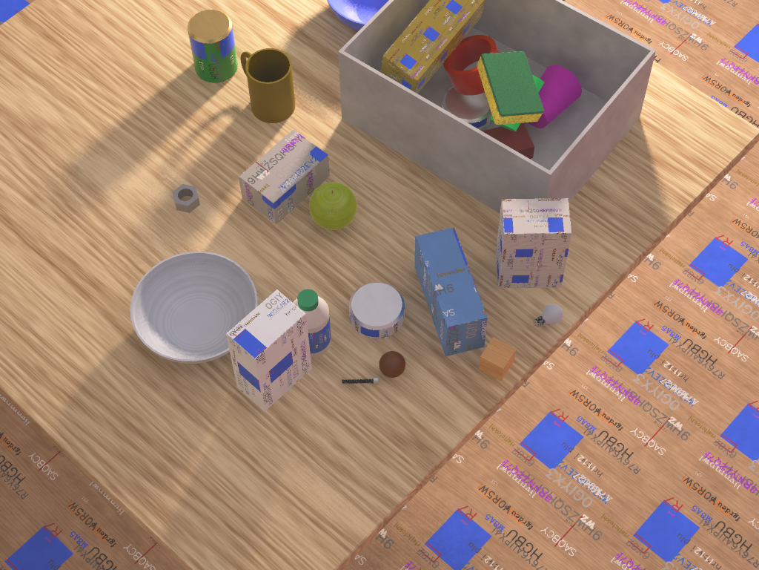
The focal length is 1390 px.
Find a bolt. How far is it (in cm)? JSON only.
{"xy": [373, 381], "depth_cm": 207.5}
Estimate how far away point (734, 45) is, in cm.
347.8
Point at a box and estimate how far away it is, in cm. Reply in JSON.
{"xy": [532, 243], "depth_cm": 205.7}
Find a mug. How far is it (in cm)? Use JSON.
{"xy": [270, 84], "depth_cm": 225.2}
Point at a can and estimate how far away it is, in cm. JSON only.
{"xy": [376, 309], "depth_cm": 210.9}
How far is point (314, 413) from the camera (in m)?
2.059
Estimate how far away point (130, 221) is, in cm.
223.9
